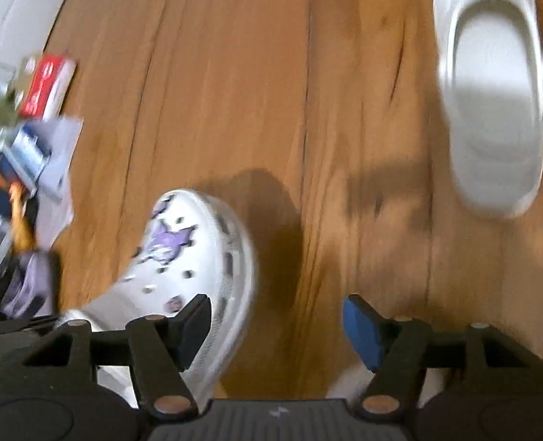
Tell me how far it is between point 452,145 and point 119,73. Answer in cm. 67.0 centimetres
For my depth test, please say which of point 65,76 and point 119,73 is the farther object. point 65,76
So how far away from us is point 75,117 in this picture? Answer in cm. 75.7 centimetres
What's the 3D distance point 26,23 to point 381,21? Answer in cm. 136.5 centimetres
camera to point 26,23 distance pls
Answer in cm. 97.8 centimetres
